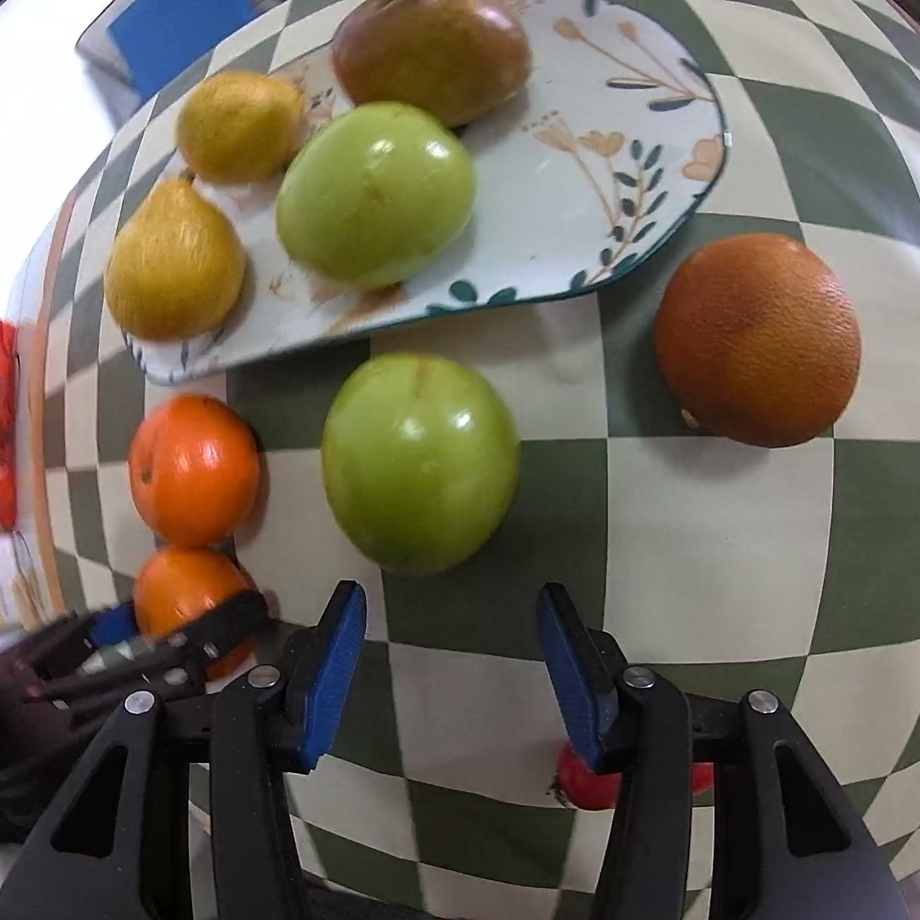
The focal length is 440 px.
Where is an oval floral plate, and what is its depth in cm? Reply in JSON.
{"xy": [611, 148], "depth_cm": 10.5}
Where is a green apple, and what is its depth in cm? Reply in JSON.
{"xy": [418, 436], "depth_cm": 9.7}
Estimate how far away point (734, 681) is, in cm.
11.6
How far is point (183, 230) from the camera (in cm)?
11.4
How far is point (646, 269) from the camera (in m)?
0.116
